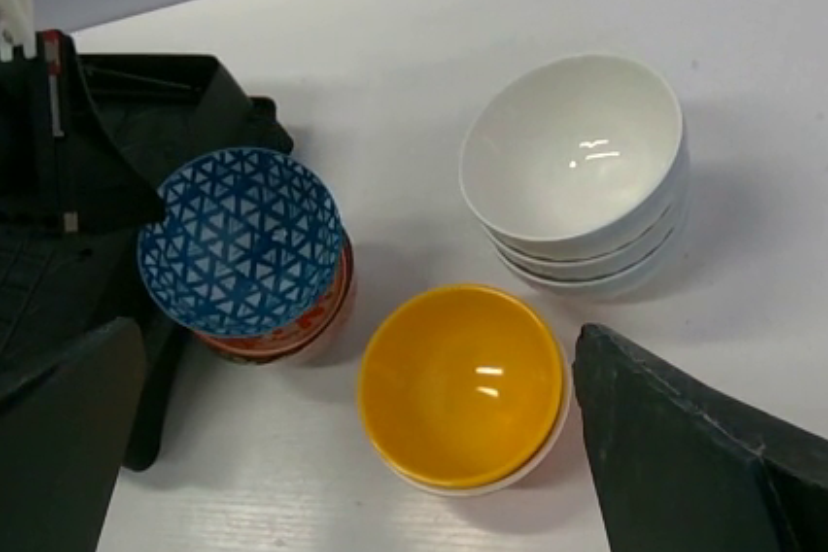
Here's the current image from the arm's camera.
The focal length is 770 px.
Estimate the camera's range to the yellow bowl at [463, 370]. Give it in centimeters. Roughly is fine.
It's 44 centimeters away.
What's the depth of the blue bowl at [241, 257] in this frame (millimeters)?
The depth is 437 millimeters.
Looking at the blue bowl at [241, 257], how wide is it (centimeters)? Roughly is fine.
It's about 10 centimeters across.
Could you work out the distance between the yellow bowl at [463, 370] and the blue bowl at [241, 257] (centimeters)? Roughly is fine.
The distance is about 14 centimeters.
